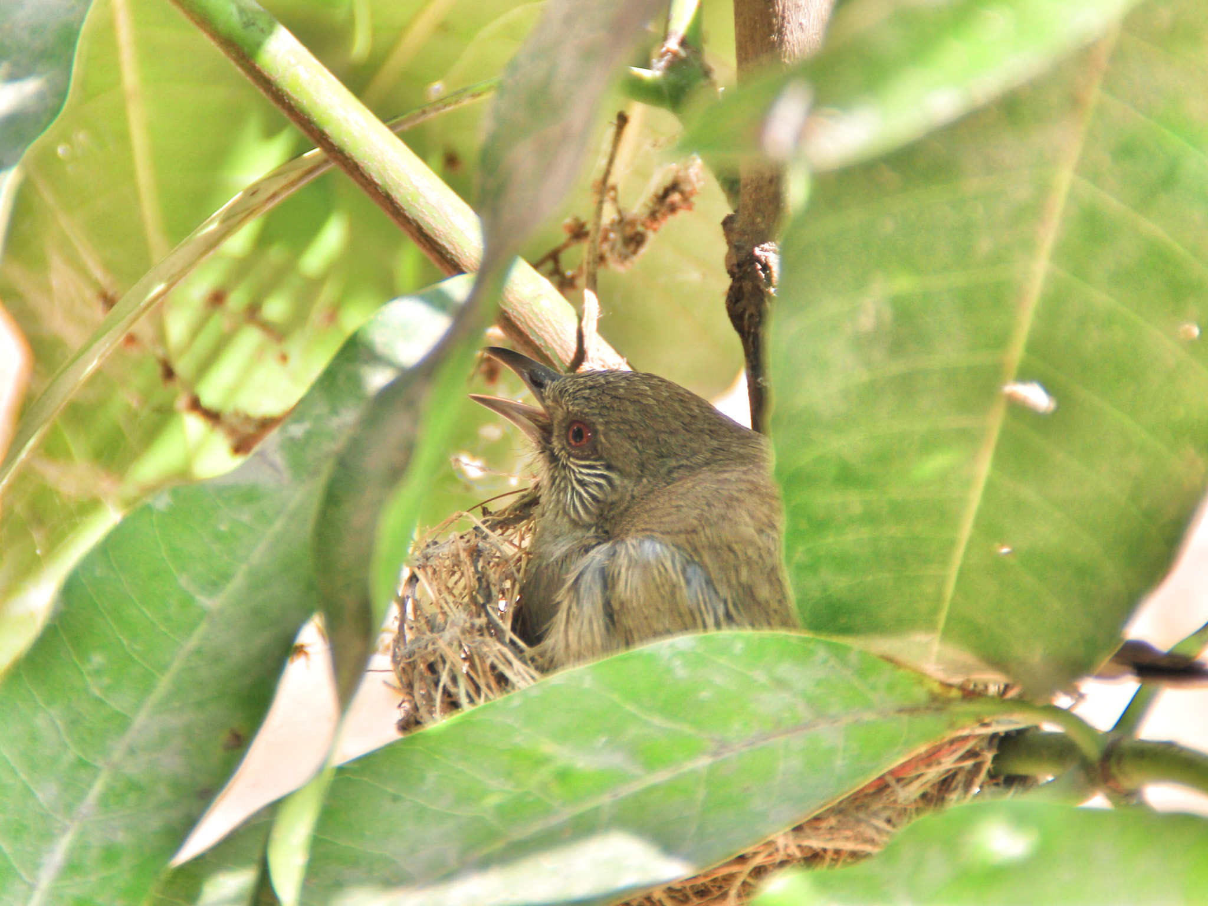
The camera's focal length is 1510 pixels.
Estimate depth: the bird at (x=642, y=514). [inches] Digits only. 8.9
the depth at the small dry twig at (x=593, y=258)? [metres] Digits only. 0.199
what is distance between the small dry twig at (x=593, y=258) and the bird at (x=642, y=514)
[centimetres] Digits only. 4.4
